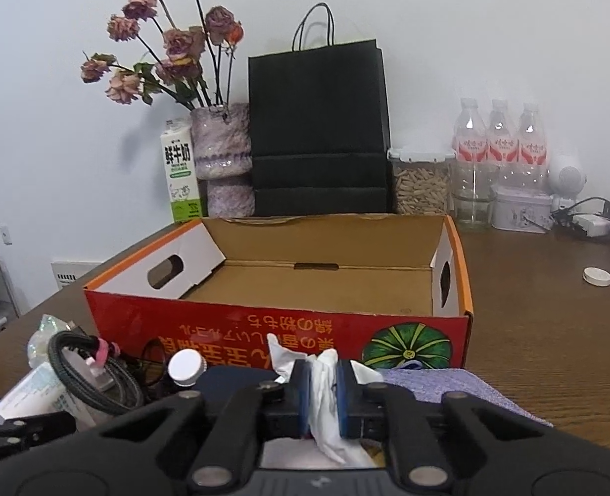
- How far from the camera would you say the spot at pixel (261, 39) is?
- 0.713 m
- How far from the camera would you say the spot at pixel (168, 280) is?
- 0.407 m
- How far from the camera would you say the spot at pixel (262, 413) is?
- 0.084 m
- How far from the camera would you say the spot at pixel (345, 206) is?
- 0.662 m
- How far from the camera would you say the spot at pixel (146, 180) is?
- 0.930 m
